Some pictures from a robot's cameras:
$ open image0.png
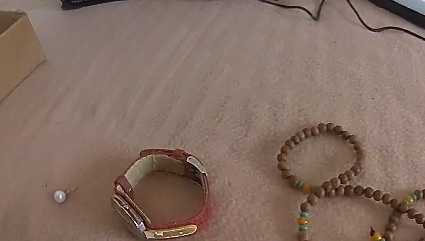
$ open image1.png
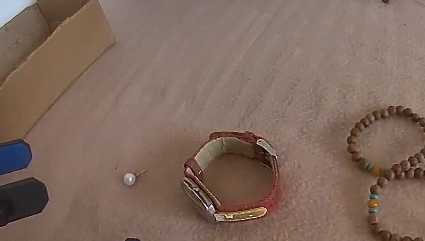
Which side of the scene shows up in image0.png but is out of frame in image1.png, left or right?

right

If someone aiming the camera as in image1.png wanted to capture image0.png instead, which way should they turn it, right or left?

right

